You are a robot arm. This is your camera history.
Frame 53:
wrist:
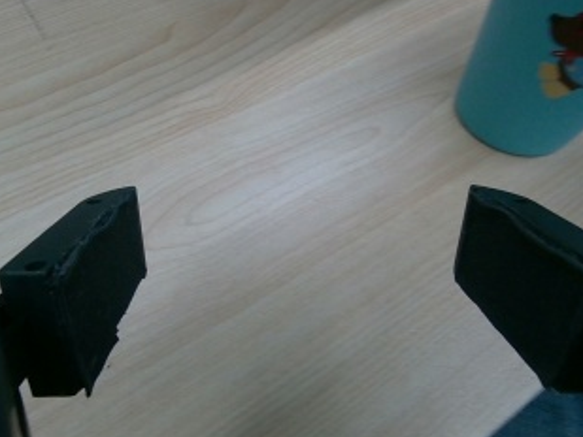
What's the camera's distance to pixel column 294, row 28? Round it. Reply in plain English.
I'd estimate 25 centimeters.

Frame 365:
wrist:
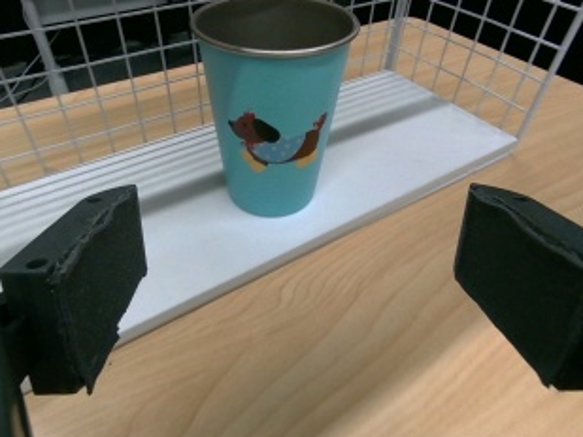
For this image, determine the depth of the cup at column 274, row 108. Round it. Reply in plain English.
The camera is 21 centimeters from the cup at column 274, row 108.

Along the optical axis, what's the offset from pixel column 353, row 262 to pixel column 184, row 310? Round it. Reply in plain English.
Close to -4 centimeters.

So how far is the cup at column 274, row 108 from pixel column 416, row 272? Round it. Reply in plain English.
Best guess: 14 centimeters.

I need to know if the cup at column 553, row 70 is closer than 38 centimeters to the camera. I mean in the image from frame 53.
Yes.

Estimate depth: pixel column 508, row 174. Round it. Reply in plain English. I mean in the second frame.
That's 35 centimeters.

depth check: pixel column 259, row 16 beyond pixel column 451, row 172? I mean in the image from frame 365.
No.

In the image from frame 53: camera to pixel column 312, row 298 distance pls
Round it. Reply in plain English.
I'd estimate 17 centimeters.

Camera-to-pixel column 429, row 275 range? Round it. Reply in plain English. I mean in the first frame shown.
Depth: 18 centimeters.

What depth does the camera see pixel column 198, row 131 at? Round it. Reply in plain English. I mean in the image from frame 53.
Its depth is about 21 centimeters.

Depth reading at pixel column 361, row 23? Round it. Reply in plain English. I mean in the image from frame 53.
25 centimeters, roughly.

